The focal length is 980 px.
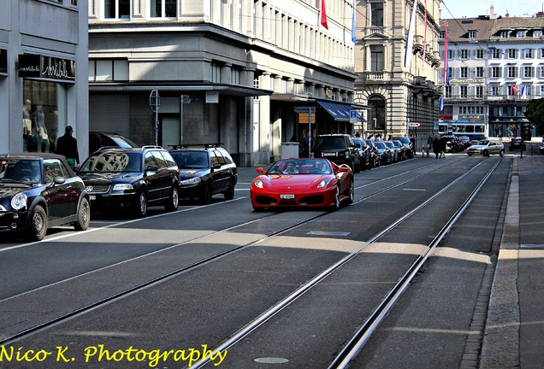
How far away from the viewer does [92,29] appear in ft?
147

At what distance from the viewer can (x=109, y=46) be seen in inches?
1773

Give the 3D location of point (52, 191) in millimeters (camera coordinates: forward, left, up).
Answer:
(17078, 3832, -127)

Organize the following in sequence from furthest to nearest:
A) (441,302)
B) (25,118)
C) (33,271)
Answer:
(25,118), (33,271), (441,302)

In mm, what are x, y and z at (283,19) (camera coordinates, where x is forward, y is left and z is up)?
(59156, -699, 10013)

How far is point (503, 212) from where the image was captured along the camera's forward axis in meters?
23.8

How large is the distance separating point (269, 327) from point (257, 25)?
4524 cm

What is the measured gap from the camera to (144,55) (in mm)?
44812

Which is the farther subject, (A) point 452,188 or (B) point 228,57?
(B) point 228,57

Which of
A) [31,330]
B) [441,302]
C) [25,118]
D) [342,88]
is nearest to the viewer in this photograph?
[31,330]

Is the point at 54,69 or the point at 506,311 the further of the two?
the point at 54,69

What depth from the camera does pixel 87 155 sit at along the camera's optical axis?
3384 centimetres

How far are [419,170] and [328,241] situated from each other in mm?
37778

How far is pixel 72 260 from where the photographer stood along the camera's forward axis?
13844mm

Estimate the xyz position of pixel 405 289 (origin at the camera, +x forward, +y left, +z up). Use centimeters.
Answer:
(1133, -155, -122)

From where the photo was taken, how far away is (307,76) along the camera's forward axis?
6581 cm

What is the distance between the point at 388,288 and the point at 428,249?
164 inches

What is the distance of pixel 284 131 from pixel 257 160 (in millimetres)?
10847

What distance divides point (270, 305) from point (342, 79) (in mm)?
70580

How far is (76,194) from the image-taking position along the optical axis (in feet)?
59.7

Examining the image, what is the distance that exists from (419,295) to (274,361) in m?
3.79

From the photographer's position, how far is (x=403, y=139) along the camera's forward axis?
77.3 metres

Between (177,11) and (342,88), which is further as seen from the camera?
(342,88)
